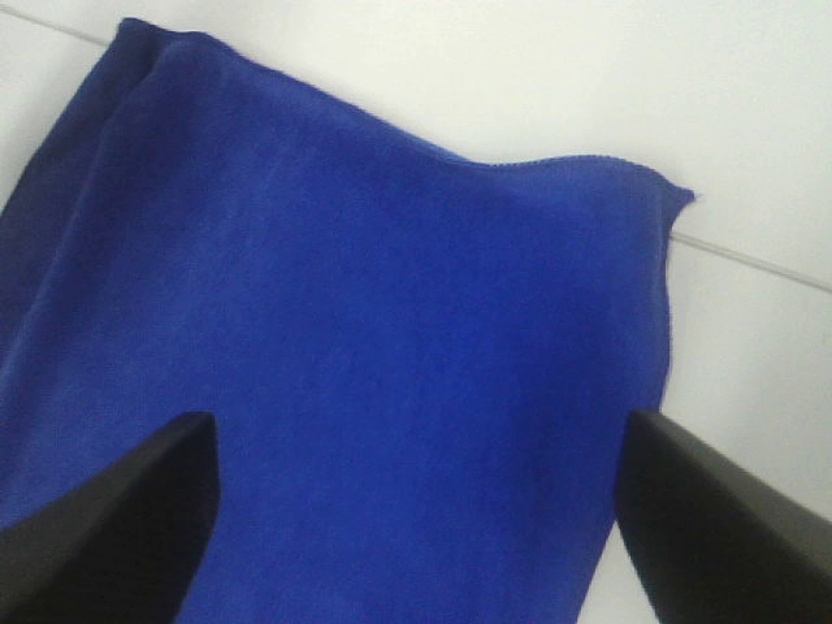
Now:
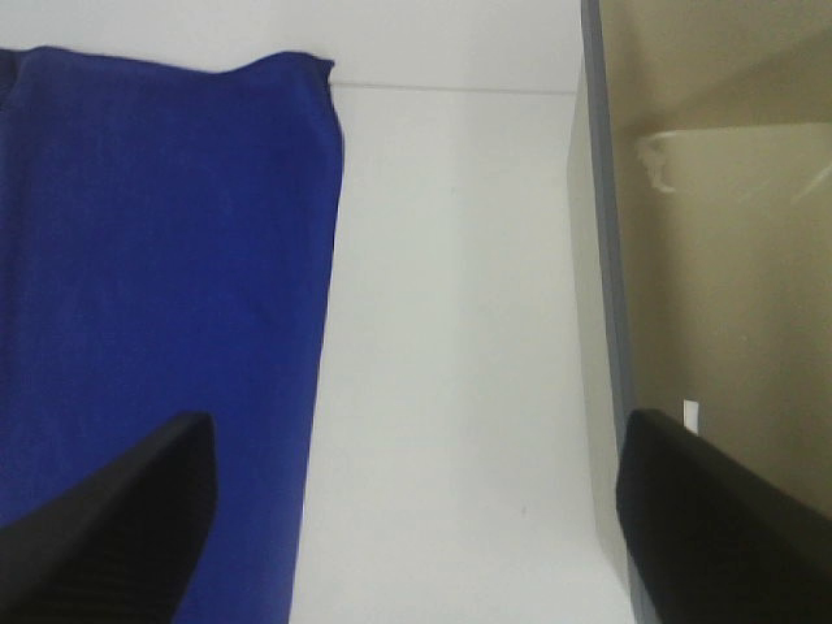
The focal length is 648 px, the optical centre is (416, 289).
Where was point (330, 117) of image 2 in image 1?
[658, 313]
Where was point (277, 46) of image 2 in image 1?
[586, 135]
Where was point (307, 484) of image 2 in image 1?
out of view
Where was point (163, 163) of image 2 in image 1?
[316, 293]
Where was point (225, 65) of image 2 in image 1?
[479, 144]
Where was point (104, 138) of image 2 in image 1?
[240, 215]
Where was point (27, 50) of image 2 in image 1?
[178, 33]
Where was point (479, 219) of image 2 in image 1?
out of view
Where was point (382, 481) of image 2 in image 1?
out of view
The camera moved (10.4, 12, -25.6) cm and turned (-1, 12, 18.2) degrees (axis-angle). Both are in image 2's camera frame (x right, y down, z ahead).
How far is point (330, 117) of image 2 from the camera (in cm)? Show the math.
Match in image 1: (658, 313)
Lens distortion: small
With the camera's turn undone = (658, 313) rotated by (1, -12, -18.2) degrees = (509, 249)
Parallax in x = 509 - 330 = 179 px
Pixels from centre = 509 - 416 = 93 px
Depth = (focal length * move right - pixels from centre * move ahead) / parallax = (648 * 10.4 - 93 * (-25.6)) / 179 = (6739.2 - (-2380.8)) / 179 = 9120 / 179 = 50.9 cm
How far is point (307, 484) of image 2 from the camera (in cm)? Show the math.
Match in image 1: out of view, so can't triangulate
Depth by eye: about 45.7 cm
